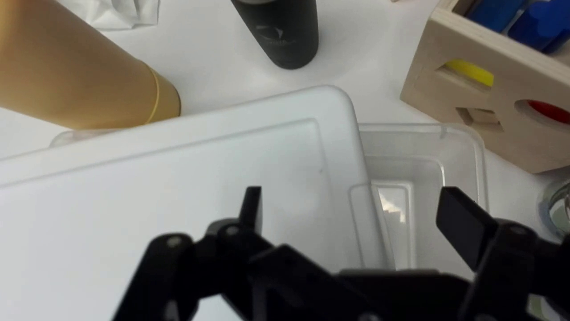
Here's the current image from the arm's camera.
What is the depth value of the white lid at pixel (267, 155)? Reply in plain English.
It's 19.9 centimetres away.
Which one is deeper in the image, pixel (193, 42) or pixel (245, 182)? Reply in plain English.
Pixel (193, 42).
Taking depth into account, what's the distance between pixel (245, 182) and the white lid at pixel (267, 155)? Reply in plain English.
About 2.1 centimetres.
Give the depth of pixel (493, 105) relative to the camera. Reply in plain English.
It's 24.0 centimetres away.
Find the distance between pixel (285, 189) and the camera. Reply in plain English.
Roughly 19.3 centimetres.
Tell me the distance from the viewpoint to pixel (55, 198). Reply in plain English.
Around 21.9 centimetres.
